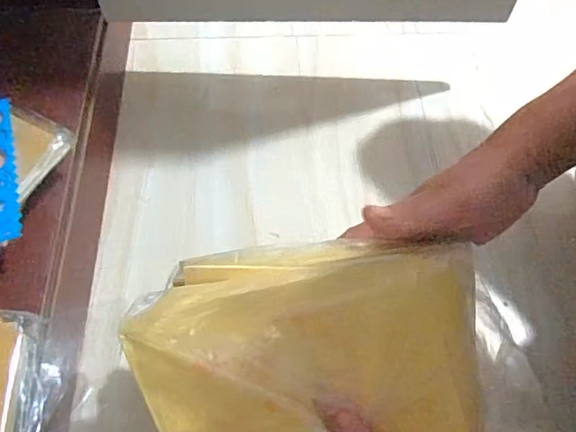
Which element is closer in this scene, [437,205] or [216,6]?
[437,205]

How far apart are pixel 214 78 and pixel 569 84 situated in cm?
49.3

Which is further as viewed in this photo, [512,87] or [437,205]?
[512,87]

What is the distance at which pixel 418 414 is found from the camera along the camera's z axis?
0.308 meters

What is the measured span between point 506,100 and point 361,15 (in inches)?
8.51

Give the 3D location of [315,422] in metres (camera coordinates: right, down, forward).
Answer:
(0.017, 0.128, 0.316)

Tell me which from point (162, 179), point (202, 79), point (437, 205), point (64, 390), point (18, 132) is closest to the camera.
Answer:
point (437, 205)

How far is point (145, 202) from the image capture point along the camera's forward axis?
1.954 feet

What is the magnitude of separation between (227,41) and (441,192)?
0.542 m

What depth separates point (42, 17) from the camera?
0.592 m

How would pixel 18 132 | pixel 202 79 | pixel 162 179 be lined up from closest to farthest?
pixel 18 132 < pixel 162 179 < pixel 202 79

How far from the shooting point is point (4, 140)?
1.472 ft

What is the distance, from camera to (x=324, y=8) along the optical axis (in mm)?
629

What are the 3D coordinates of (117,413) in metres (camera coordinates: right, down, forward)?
(-0.165, 0.191, 0.489)

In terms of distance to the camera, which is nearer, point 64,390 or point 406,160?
point 64,390

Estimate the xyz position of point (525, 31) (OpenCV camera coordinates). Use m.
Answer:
(0.283, -0.220, 0.617)

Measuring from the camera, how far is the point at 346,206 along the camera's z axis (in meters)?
0.625

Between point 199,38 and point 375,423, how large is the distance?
0.606 meters

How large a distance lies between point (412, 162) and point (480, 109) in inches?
4.92

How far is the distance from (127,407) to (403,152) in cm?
43.6

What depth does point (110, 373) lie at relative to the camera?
1.644 ft

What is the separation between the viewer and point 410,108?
2.258ft

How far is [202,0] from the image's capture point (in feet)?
2.026
